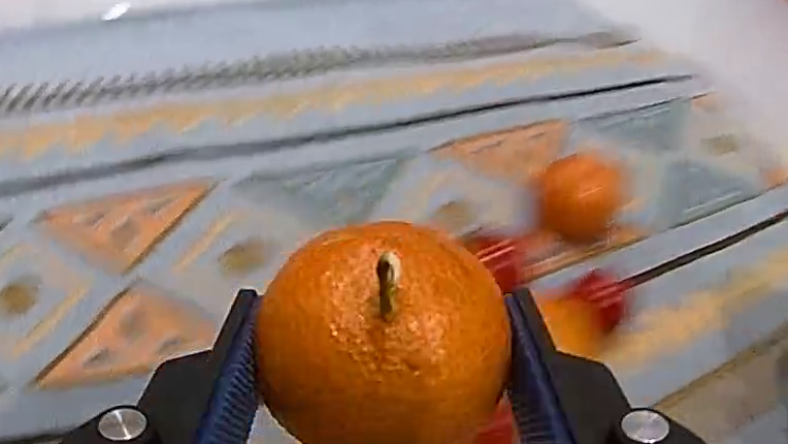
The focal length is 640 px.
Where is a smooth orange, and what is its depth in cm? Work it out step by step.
Position in the image: (583, 188)
Edges: (581, 152), (581, 242)
Size in the image = 242 − 152 = 90 px
Actual size ≈ 4.3 cm
Depth = focal length × actual size / size in the image = 640 × 4.3 / 90 = 30.6 cm
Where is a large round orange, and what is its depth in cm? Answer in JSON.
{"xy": [382, 323], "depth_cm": 9.5}
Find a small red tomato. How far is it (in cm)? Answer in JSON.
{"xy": [599, 290], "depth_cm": 25.2}
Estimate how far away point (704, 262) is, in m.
0.30
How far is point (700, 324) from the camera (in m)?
0.27
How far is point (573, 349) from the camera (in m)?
0.22
